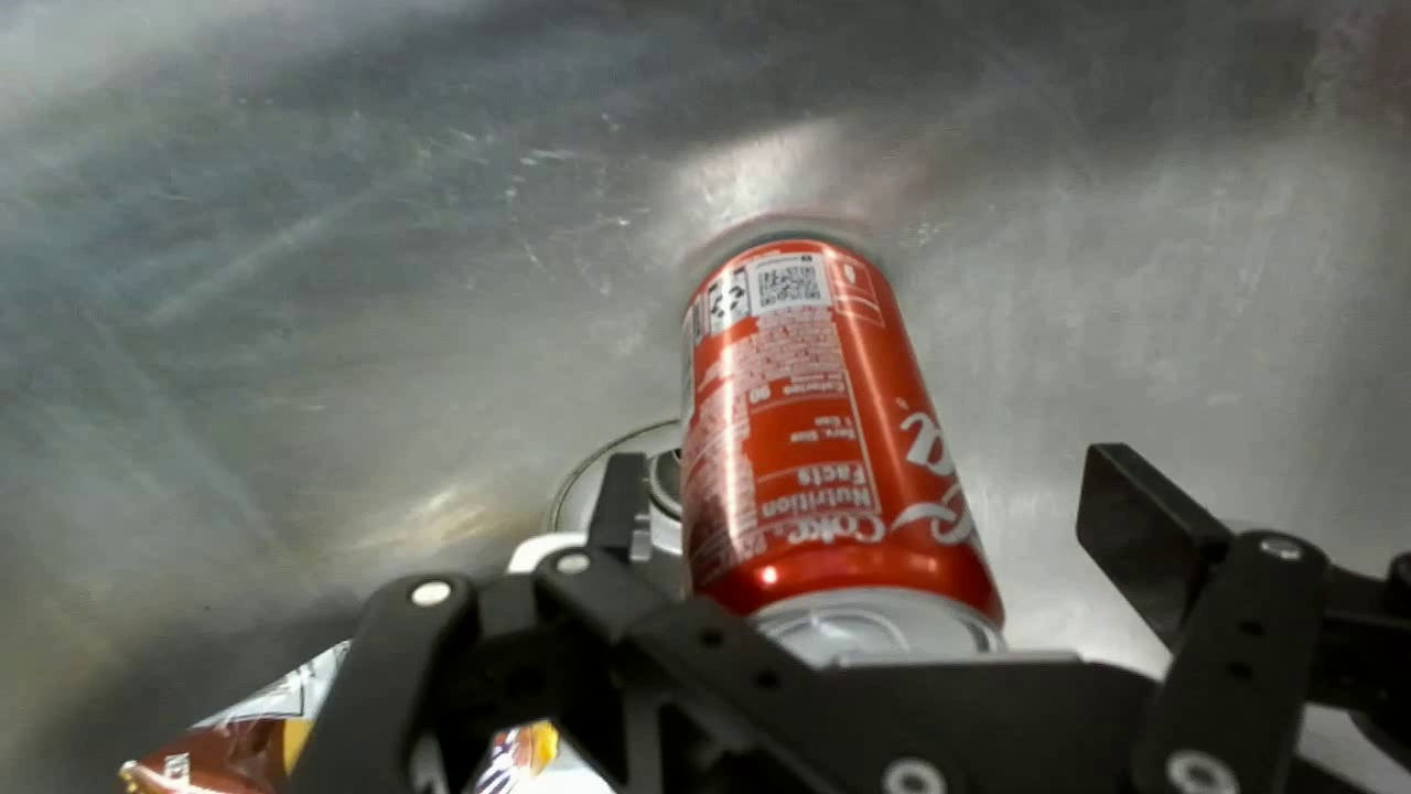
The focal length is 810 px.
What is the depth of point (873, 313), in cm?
17.4
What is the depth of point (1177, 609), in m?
0.130
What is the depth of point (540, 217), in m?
0.178
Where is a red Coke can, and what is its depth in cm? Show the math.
Position in the image: (794, 419)
Opposite edges: (681, 516), (939, 425)
Apparent span = √((939 − 681)² + (516 − 425)²) = 274 px
Real span ≈ 5.2 cm
Distance from the camera = focal length × real span ÷ apparent span = 810 × 5.2 ÷ 274 = 15.4 cm
